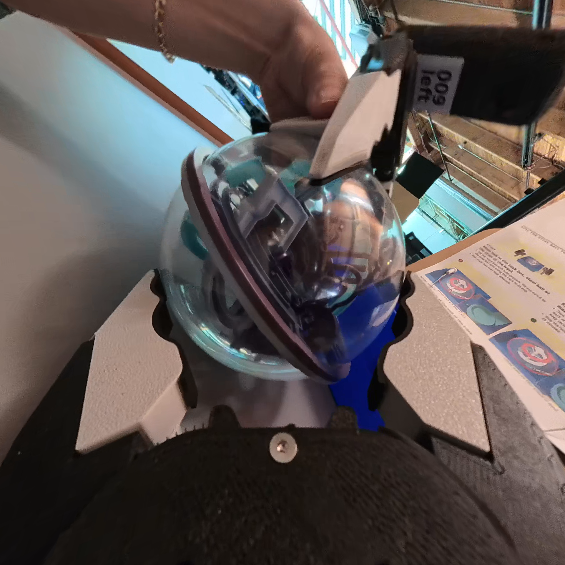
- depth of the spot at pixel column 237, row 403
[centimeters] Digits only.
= 16.4
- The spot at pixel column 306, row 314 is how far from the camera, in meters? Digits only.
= 0.093
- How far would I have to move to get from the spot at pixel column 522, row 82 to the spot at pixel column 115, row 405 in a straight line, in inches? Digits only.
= 9.7
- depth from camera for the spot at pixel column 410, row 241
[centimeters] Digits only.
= 252.3
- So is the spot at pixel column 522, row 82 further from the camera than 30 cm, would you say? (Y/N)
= N.
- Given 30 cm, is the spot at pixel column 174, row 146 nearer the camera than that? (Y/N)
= N.
